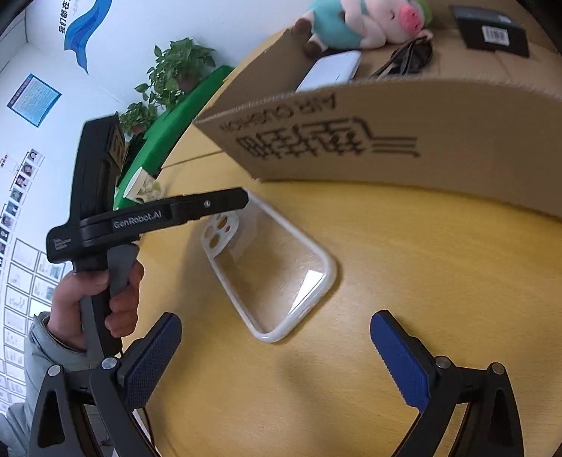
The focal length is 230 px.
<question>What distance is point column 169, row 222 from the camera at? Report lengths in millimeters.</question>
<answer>approx. 128 mm</answer>
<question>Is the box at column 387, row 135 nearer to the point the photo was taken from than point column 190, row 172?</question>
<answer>yes</answer>
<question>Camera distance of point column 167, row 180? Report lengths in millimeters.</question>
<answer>approx. 449 mm</answer>
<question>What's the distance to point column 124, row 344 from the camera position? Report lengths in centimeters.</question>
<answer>approx. 26.6 cm</answer>
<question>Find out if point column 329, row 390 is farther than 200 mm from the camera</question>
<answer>no</answer>
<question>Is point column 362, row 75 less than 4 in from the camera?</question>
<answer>no</answer>
